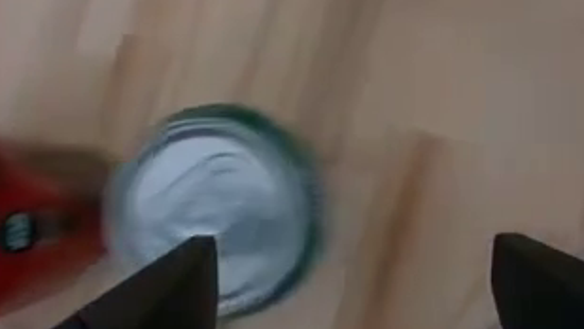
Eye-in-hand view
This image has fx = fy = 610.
the green can located at <214, 205> camera range: 17 cm.
distance from camera to pixel <199, 10>: 30 cm.
closest between pixel <390, 19> and pixel <16, 277>: Pixel <16, 277>.
estimated depth of pixel <85, 127>: 30 cm.
pixel <85, 127>–pixel <390, 19> distance: 16 cm.
